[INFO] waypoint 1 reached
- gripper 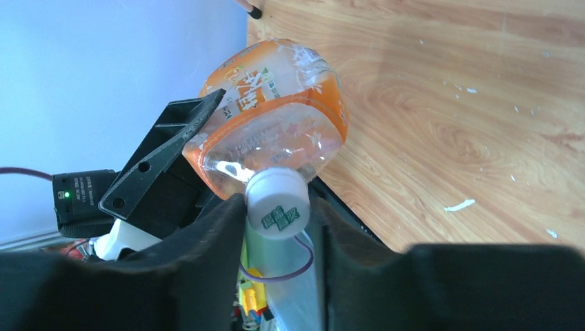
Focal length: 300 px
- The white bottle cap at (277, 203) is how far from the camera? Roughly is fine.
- 5 in
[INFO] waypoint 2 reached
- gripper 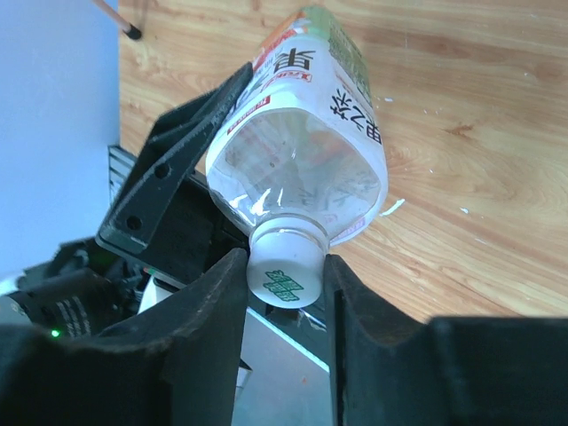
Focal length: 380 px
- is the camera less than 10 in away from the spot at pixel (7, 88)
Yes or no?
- no
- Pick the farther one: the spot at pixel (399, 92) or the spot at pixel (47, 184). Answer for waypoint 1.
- the spot at pixel (47, 184)
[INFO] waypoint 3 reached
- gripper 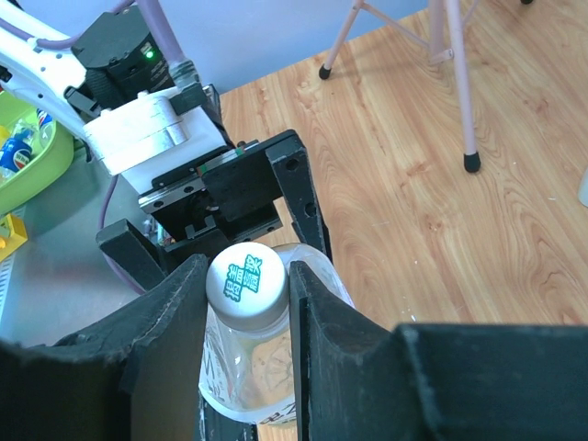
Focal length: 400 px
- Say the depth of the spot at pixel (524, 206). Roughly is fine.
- 20 in
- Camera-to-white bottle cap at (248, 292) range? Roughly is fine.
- 5 in
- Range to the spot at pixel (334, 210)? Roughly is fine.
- 23 in
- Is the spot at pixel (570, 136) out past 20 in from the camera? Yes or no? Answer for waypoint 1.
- no
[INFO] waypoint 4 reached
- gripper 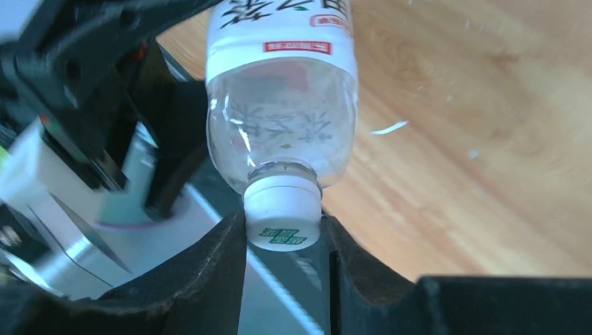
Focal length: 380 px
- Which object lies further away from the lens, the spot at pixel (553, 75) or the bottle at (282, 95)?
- the spot at pixel (553, 75)
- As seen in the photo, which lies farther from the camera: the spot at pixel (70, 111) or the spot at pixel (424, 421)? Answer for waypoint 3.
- the spot at pixel (70, 111)
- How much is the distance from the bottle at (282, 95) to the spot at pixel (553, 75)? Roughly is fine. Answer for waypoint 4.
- 8 in
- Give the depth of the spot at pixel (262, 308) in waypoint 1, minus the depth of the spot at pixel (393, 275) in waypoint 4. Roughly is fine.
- 30 in
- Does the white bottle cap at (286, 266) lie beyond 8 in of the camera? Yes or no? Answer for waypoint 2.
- no
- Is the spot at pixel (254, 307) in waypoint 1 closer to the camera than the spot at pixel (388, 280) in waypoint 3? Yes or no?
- no
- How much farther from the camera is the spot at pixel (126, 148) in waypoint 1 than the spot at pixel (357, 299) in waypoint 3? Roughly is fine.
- 7 in
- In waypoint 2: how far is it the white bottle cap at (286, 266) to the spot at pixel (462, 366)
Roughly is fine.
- 4 in
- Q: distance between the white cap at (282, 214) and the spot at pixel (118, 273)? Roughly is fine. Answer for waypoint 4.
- 3 in
